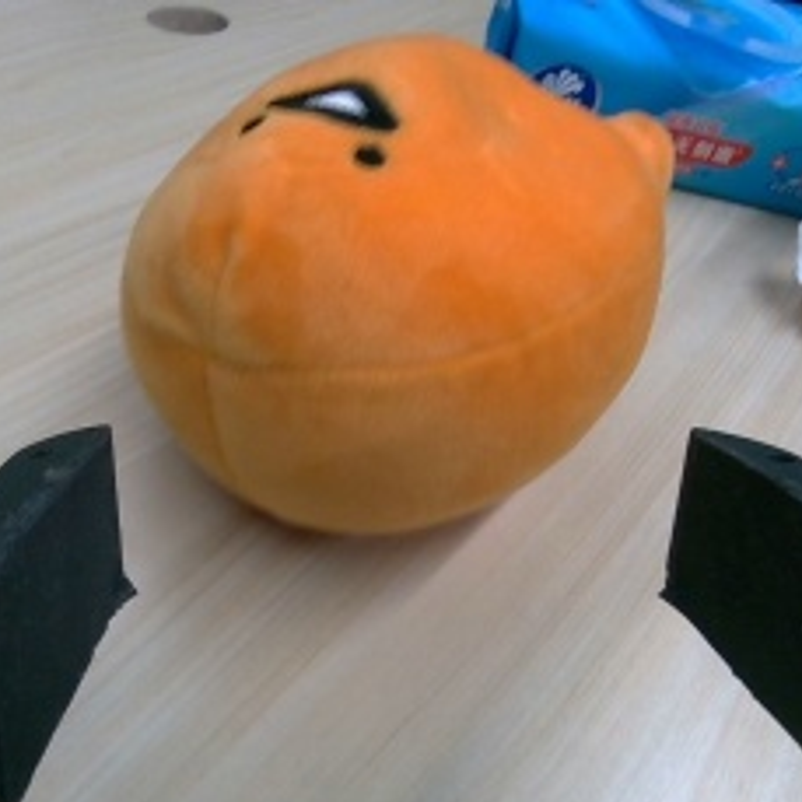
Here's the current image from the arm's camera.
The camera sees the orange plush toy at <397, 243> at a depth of 0.13 metres.
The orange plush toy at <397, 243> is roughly 0.11 metres across.
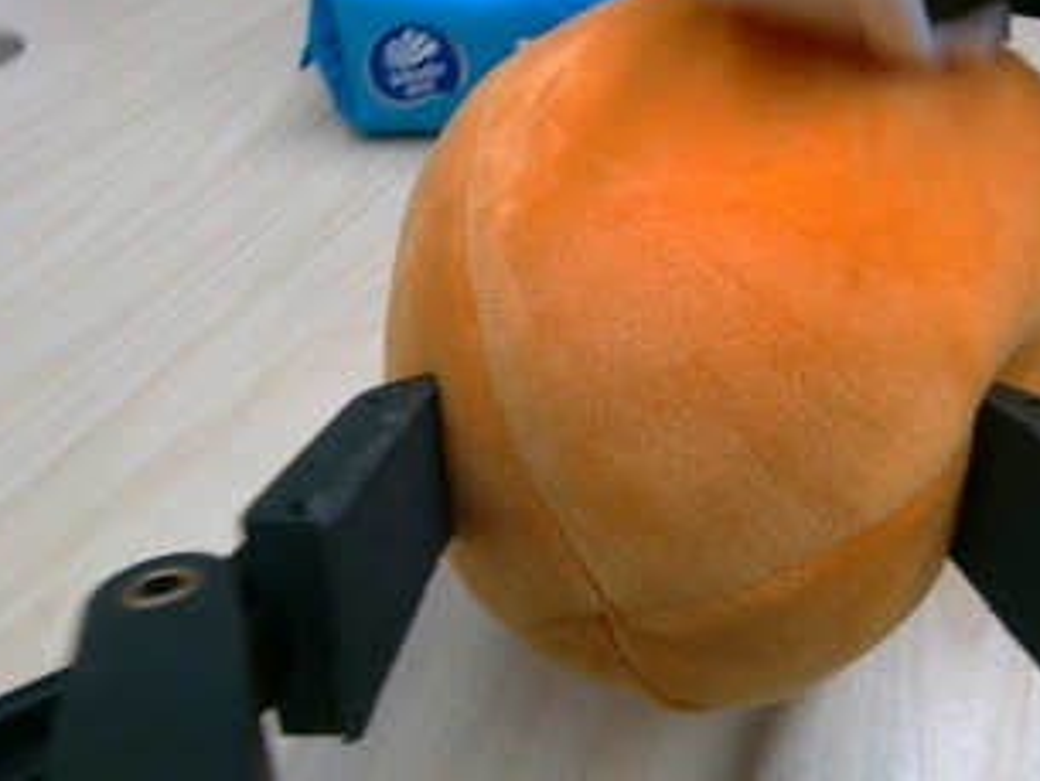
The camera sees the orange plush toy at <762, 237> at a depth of 0.08 metres.
